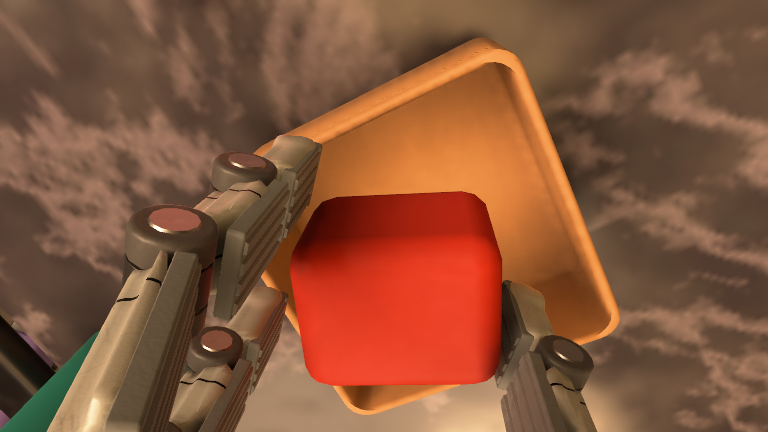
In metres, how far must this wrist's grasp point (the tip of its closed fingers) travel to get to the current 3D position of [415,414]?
0.17

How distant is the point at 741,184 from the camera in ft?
0.75

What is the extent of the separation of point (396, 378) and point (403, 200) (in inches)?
1.98

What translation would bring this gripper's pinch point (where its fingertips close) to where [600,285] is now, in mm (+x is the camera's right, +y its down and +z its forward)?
(78, -1, 41)

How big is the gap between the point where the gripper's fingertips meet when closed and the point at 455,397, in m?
0.16

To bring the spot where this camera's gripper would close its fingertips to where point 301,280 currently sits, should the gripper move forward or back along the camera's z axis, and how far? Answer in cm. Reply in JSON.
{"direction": "back", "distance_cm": 2.3}

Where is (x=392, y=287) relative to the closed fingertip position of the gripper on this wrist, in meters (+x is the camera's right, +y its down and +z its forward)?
(-0.001, -0.010, -0.025)

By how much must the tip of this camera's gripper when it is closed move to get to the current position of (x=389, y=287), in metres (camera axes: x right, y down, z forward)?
(-0.001, -0.010, -0.025)

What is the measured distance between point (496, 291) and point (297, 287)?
50 mm

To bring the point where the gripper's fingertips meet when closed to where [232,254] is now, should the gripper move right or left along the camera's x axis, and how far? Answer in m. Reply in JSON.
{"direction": "left", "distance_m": 0.031}

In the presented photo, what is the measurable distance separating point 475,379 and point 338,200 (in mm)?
64

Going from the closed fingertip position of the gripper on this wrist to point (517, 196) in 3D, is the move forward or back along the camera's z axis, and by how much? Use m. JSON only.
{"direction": "forward", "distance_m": 0.083}

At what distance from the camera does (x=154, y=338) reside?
6.4 centimetres

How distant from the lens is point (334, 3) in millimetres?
212

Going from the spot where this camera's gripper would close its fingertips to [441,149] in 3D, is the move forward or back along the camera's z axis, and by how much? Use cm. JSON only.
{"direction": "forward", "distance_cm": 7.7}

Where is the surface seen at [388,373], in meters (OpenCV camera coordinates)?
(0.001, 0.042, 0.137)

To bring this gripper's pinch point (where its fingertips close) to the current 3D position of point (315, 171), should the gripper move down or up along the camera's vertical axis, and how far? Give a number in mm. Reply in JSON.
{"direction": "up", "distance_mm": 40}

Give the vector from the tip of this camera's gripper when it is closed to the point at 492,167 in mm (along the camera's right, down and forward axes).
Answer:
(46, -49, 78)

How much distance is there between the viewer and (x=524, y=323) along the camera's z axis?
144mm

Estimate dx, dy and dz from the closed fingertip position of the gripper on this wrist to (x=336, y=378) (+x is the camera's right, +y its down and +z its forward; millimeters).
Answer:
(-16, 17, -13)
